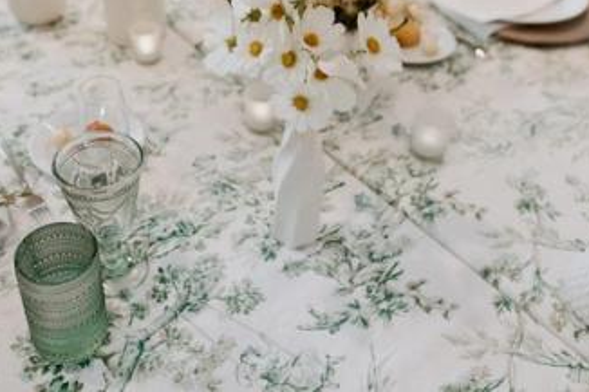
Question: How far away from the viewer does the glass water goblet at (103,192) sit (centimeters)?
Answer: about 86.9cm

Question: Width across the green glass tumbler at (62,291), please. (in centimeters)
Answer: about 7.6cm

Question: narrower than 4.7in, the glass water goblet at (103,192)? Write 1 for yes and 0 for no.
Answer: 1

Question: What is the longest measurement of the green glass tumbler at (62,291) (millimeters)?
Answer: about 135mm

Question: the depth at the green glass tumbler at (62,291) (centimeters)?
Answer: about 82.3cm

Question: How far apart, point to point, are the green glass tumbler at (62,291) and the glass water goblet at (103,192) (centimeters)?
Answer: about 10.3cm

